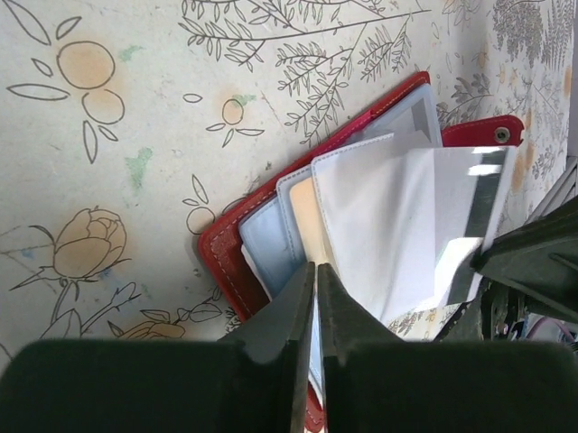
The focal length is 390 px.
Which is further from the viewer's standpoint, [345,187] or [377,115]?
[377,115]

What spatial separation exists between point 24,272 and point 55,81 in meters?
0.045

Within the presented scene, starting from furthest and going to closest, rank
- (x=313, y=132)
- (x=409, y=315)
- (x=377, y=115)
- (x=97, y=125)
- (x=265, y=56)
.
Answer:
(x=409, y=315)
(x=377, y=115)
(x=313, y=132)
(x=265, y=56)
(x=97, y=125)

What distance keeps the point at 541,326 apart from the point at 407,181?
0.436 metres

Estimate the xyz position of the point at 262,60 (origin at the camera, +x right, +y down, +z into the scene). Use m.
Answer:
(-0.009, -0.053, 0.134)

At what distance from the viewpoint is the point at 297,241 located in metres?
0.145

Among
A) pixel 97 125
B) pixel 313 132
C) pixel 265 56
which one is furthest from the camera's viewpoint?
pixel 313 132

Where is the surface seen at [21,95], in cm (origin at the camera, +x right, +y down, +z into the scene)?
(-5.9, -2.7, 9.0)

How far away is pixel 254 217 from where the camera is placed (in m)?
0.132

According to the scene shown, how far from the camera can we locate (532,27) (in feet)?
1.114

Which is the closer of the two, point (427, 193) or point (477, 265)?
point (427, 193)

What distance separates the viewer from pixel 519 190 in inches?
14.54

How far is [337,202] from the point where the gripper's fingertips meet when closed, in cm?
2.7

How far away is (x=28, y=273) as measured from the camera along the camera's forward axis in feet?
0.312

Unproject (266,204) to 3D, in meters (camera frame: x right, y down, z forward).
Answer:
(-0.007, -0.004, 0.135)

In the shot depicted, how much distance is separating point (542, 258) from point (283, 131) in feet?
0.471

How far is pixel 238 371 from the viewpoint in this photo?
0.107ft

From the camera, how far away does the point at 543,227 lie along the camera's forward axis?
182 millimetres

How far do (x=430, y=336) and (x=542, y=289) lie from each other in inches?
3.48

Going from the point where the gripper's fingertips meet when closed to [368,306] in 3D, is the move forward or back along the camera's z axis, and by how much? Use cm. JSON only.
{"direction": "forward", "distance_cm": 2.5}

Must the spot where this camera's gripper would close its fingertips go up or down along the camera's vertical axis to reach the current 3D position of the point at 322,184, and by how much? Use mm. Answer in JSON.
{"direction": "up", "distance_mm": 32}

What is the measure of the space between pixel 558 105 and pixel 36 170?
0.540 m

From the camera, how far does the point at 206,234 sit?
12.4 centimetres

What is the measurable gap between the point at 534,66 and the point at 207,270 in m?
0.386

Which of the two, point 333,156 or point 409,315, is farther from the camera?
point 409,315

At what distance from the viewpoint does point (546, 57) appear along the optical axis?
0.383m

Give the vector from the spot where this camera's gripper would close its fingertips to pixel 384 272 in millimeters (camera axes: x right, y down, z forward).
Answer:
(33, 5, 25)
